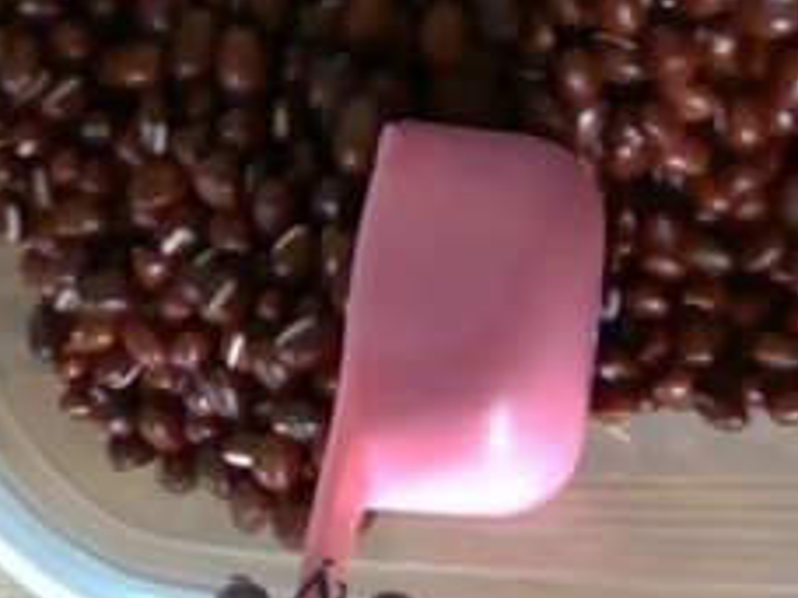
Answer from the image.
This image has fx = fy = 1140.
Prompt: Need to know how long the pink scoop at (470, 326) is before moving on.
[A] 40 mm
[B] 21 mm
Response: A

Prompt: Please tell me the depth of the pink scoop at (470, 326) as seen from the camera.
[A] 111 mm
[B] 75 mm
[C] 164 mm
Response: A

Prompt: i wonder if the pink scoop at (470, 326) is wider than 10 mm
[A] Yes
[B] No
Response: A

